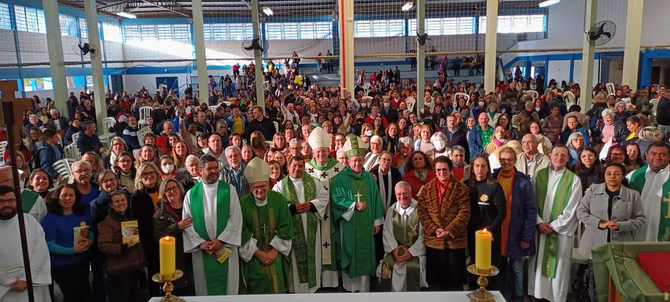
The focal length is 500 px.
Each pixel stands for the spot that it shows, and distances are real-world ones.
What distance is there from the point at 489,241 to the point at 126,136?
24.4 feet

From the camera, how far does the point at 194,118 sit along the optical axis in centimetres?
909

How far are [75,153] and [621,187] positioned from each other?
762 centimetres

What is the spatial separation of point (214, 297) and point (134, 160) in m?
3.52

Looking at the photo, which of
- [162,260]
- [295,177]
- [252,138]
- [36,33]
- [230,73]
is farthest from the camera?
[230,73]

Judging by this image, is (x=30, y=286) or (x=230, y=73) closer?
(x=30, y=286)

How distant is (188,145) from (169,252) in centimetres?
525

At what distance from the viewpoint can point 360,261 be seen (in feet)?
14.6

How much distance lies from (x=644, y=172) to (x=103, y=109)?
10.3 m

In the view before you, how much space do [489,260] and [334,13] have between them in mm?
20294

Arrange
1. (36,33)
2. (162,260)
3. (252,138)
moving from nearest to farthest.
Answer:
(162,260) → (252,138) → (36,33)

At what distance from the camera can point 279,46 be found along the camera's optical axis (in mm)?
25078

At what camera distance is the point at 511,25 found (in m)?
23.6

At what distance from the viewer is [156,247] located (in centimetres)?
404

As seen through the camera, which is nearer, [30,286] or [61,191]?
[30,286]

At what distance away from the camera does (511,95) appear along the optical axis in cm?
1268

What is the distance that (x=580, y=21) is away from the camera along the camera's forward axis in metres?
19.4

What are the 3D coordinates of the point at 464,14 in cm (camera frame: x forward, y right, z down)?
(1916, 498, -522)

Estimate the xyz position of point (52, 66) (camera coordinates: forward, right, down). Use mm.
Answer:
(10820, -6121, -1821)

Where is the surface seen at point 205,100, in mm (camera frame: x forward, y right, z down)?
(11148, -2887, -1115)

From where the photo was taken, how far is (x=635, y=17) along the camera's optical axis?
11727 mm

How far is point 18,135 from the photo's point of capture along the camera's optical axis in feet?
8.39

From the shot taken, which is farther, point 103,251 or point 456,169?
point 456,169
